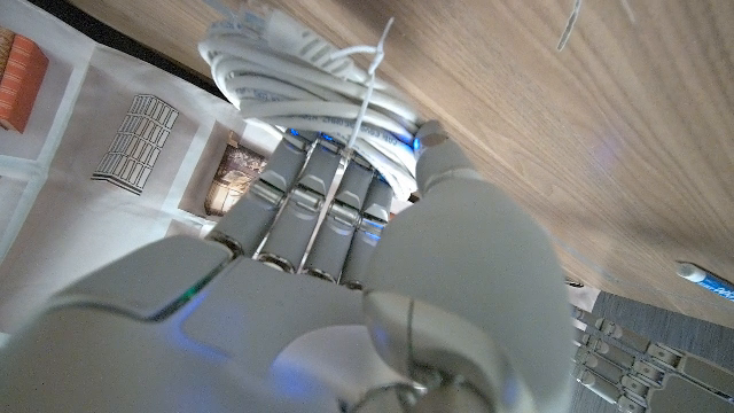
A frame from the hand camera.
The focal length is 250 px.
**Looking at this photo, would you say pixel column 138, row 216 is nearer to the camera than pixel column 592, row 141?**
no

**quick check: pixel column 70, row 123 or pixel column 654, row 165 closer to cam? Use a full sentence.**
Of pixel column 654, row 165 and pixel column 70, row 123, the one nearer the lens is pixel column 654, row 165.

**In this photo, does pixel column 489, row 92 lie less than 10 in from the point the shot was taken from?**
yes

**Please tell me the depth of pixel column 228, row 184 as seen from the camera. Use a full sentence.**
The distance from the camera to pixel column 228, row 184 is 16.7 in.

